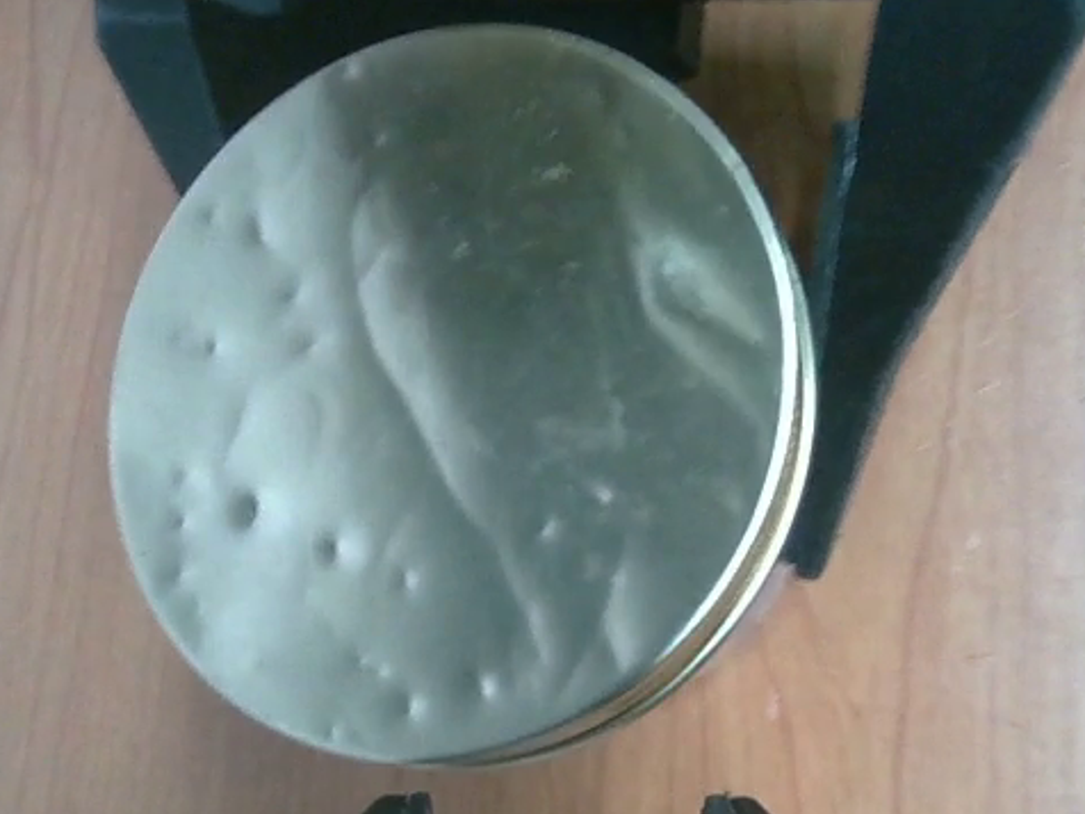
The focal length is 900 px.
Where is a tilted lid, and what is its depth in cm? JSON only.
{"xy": [459, 391], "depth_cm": 9.6}
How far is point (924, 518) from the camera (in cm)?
14.6
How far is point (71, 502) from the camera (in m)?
0.19
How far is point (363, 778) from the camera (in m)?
0.17
